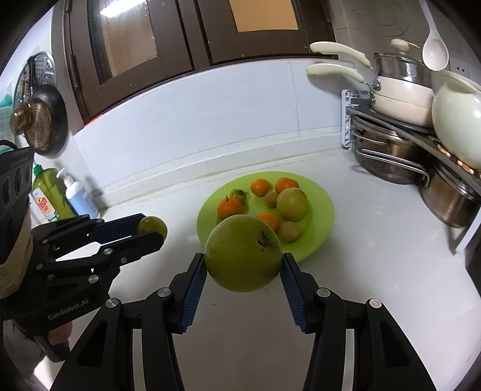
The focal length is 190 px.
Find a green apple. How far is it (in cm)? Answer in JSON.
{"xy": [243, 253], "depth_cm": 9.2}
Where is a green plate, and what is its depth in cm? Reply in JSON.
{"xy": [316, 224], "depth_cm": 25.0}
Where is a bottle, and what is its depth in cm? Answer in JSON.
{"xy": [84, 204], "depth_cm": 35.8}
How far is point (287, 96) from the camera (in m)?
0.364
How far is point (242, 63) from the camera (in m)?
0.310
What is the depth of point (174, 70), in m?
0.340
